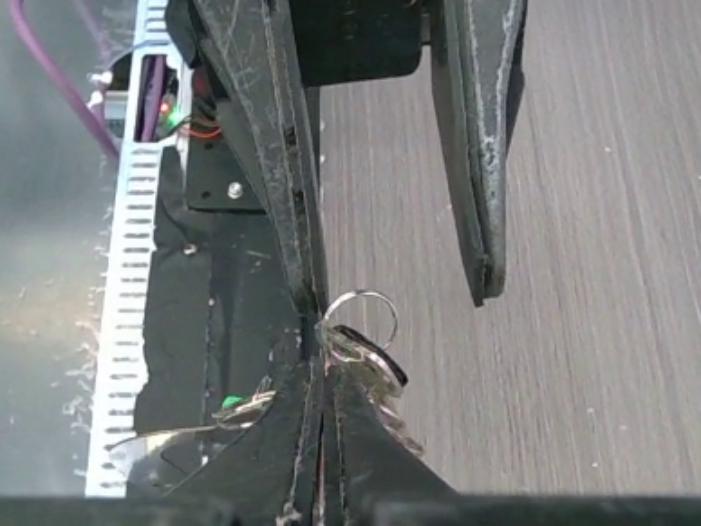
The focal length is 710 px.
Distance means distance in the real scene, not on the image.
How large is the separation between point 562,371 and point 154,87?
356 mm

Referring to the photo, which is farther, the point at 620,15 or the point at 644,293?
the point at 620,15

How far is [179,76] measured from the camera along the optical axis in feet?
1.76

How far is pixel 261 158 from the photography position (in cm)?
15.1

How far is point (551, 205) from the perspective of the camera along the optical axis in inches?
20.26

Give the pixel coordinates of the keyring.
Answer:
[364,302]

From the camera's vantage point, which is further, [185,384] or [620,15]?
[620,15]

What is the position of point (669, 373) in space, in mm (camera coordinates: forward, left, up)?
(468, -211, -73)

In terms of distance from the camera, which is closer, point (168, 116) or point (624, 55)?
point (168, 116)

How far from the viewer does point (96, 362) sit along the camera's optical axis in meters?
0.44

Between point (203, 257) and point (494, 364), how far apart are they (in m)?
0.20

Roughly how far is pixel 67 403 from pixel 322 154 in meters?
0.24

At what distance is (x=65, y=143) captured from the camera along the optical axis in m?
0.50

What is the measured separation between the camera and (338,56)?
20.0 centimetres

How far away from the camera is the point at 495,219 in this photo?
15.1cm

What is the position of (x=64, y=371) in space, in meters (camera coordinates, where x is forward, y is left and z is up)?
(0.434, 0.179, -0.068)

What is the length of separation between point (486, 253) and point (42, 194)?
16.27 inches

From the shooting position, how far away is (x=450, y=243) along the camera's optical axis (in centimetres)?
49.6
